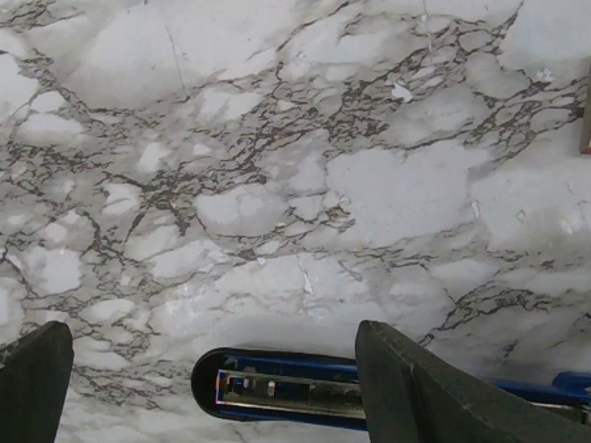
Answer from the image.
### Which object, the spot at pixel (x=519, y=252) or the spot at pixel (x=16, y=115), has more distance to the camera?
The spot at pixel (x=16, y=115), I'd say.

### Less than 22 inches between the lens and the spot at pixel (x=53, y=239)?
yes

### Depth reading at the spot at pixel (x=20, y=433), in inches?
4.1 inches or so.

### Please give distance of the spot at pixel (x=89, y=325) from the spot at pixel (x=16, y=115). [inches]
About 4.3 inches, straight-line.

### how far away is the spot at pixel (x=405, y=431) from the camera in this shot
[inches]
The camera is 4.3 inches from the spot at pixel (x=405, y=431).

### the depth at the spot at pixel (x=97, y=265), in inches?
About 10.0 inches.

### I need the actual distance from the spot at pixel (x=20, y=433) to the spot at pixel (x=53, y=239), not the on-screen one. [inches]
Somewhere around 6.6 inches.

### The spot at pixel (x=519, y=252) is how far from the spot at pixel (x=405, y=431), in inches?
I'd say 5.6 inches.

